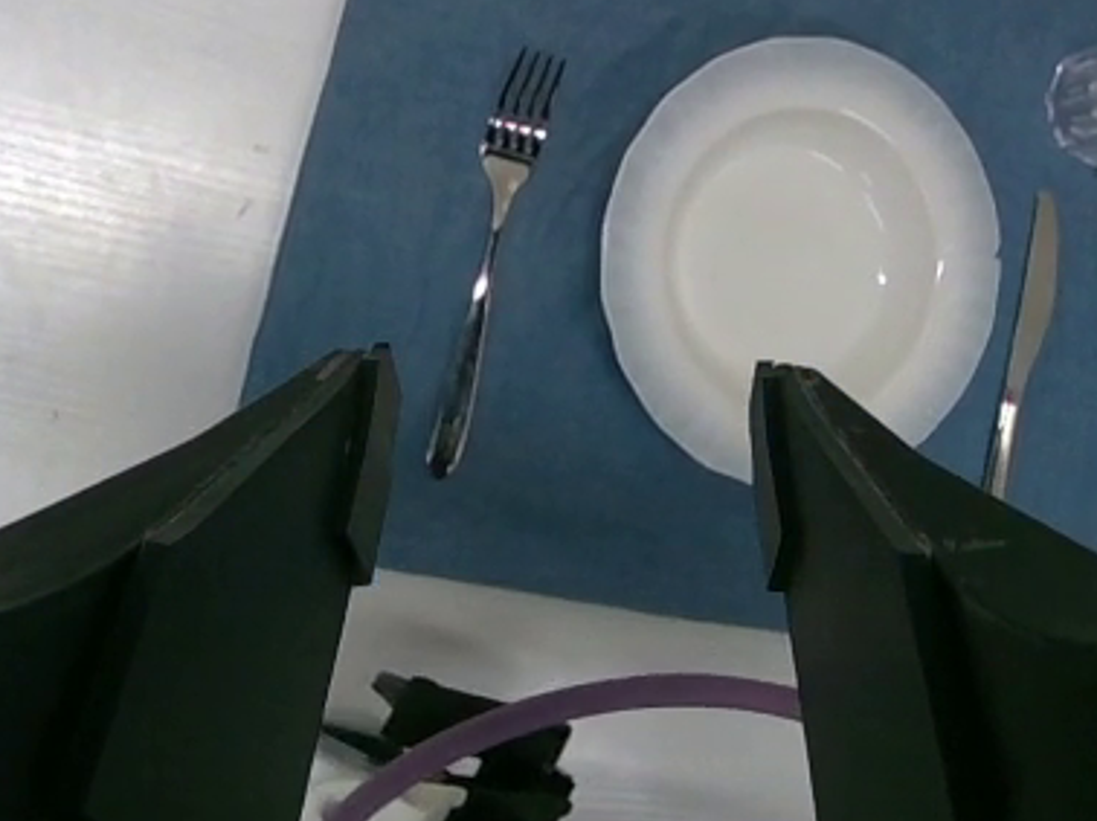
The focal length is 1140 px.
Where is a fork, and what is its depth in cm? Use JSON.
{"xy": [512, 143], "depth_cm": 51.1}
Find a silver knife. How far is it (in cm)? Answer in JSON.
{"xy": [1040, 256], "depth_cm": 61.6}
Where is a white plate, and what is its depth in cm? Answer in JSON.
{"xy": [802, 216], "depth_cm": 55.6}
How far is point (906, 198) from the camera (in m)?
0.563
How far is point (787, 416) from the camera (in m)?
0.131
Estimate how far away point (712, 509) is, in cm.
54.8
